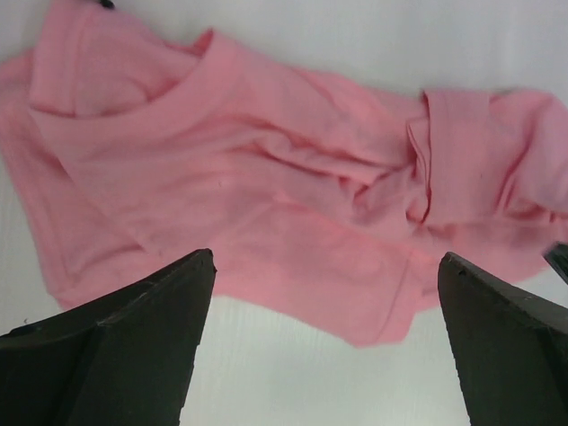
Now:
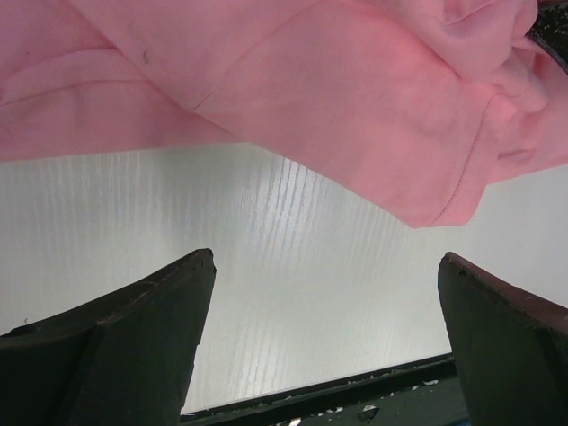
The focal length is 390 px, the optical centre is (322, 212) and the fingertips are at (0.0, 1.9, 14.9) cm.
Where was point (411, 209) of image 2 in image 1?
[353, 334]
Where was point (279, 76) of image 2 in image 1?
[245, 257]
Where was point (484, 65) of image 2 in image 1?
[396, 235]
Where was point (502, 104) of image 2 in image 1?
[421, 255]
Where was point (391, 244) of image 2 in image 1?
[340, 363]
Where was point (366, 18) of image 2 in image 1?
[301, 214]
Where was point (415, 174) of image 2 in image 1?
[352, 310]
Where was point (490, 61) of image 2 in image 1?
[399, 233]
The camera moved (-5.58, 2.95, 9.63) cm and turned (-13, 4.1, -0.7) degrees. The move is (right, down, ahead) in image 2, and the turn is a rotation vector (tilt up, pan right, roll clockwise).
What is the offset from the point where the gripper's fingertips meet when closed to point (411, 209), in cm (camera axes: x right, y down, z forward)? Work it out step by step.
Match in image 1: (353, 334)
Lens distortion: small
Corrected for the turn = (353, 334) rotated by (13, -4.1, 0.7) degrees = (323, 242)
Disparity in x = 323 - 411 = -88 px
Pixels from centre = 323 - 322 = 1 px
Depth = (focal length * move right - pixels from centre * move ahead) / disparity = (390 * (-5.58) - 1 * 9.63) / (-88) = (-2176.2 - 9.63) / (-88) = -2185.83 / (-88) = 24.8 cm
Right of the camera = (x - centre x) * depth / focal length = (411 - 322) * 24.8 / 390 = 5.7 cm
Down from the camera = (y - centre y) * depth / focal length = (209 - 212) * 24.8 / 390 = -0.2 cm
Offset = (right, down, depth) - fingertips = (5.7, -0.2, 24.8) - (0.0, 1.9, 14.9) = (5.7, -2.1, 9.9) cm
Would the fingertips close on that exact spot? no
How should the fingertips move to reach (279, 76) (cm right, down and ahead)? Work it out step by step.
Match in image 1: (245, 257)
Lens distortion: small
Corrected for the turn = (245, 257) rotated by (13, -4.1, 0.7) degrees = (215, 167)
Disparity in y = 167 - 76 = 91 px
Pixels from centre = 167 - 212 = -45 px
Depth = (focal length * move down - pixels from centre * move ahead) / disparity = (390 * 2.95 - (-45) * 9.63) / 91 = (1150.5 - (-433.35)) / 91 = 1583.85 / 91 = 17.4 cm
Right of the camera = (x - centre x) * depth / focal length = (279 - 322) * 17.4 / 390 = -1.9 cm
Down from the camera = (y - centre y) * depth / focal length = (76 - 212) * 17.4 / 390 = -6.1 cm
Offset = (right, down, depth) - fingertips = (-1.9, -6.1, 17.4) - (0.0, 1.9, 14.9) = (-1.9, -8.0, 2.5) cm
Would the fingertips close on that exact spot? no
